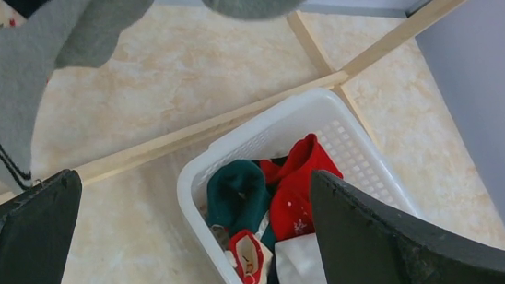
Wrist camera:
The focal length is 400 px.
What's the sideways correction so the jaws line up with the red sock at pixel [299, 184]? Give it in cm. 12.2 centimetres to the right
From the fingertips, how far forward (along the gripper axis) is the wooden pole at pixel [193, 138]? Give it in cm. approximately 23.3 centimetres
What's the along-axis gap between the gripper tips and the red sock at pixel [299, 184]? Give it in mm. approximately 167 millimetres
